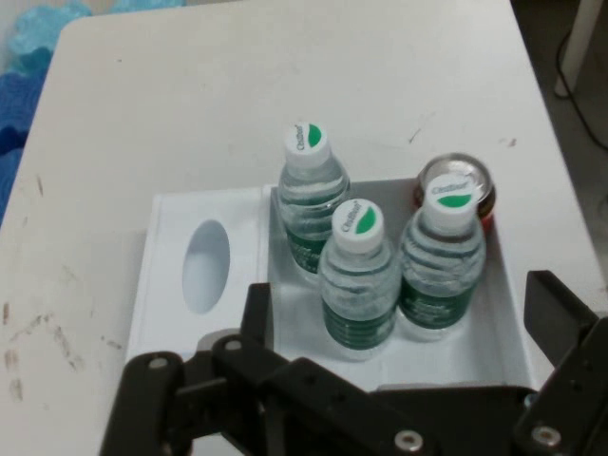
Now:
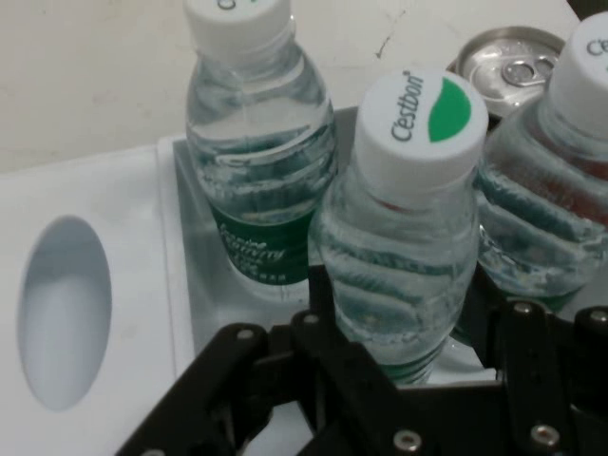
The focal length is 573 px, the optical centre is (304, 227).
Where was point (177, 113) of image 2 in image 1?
[276, 163]
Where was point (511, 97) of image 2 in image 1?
hidden
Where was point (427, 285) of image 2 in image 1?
[367, 275]
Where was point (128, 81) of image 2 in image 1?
[250, 138]
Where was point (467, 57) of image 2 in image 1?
[430, 167]
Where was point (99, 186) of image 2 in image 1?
[229, 206]
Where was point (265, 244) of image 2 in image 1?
[310, 249]
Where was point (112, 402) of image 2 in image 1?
[224, 314]
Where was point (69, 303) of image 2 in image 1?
[201, 268]
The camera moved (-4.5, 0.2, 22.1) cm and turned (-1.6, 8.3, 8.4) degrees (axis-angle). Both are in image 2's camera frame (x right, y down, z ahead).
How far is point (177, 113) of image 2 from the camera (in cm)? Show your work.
Same point in image 1: (276, 163)
Lens distortion: small
Without the rotation = (276, 163) rotated by (1.6, -8.3, -8.4) degrees = (181, 156)
Disparity in y = 156 − 113 = 43 px
Pixels from centre = 156 − 227 = -71 px
Depth = (focal length × move down − pixels from centre × move ahead) ÷ disparity = (573 × 0.2 − (-71) × 22.1) ÷ 43 = (114.6 − (-1569.1)) ÷ 43 = 1683.7 ÷ 43 = 39.2 cm
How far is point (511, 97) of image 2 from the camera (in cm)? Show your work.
Same point in image 1: hidden, so can't triangulate
Depth by eye ≈ 23.8 cm
